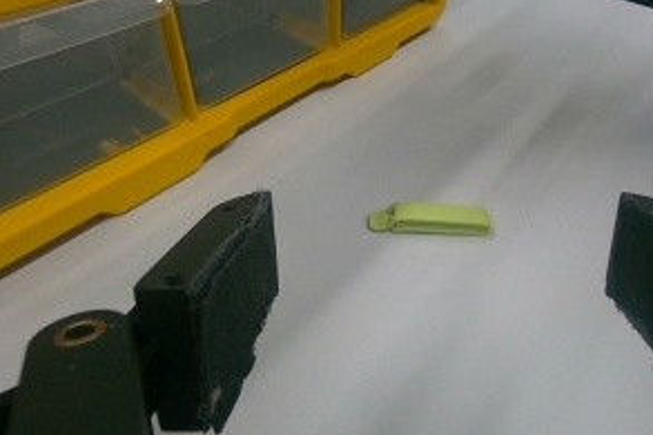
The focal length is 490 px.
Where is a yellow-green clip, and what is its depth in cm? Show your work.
Pixel: (413, 217)
Edge pixels: (371, 215), (491, 220)
Size in the image = sqrt((491 - 371)^2 + (220 - 215)^2) = 120 px
Actual size: about 6.6 cm
Distance from the camera = focal length * actual size / size in the image = 490 * 6.6 / 120 = 26.9 cm
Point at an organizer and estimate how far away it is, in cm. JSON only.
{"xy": [128, 47], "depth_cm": 22.8}
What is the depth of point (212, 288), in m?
0.071
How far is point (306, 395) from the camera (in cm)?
19.7
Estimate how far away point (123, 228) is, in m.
0.247
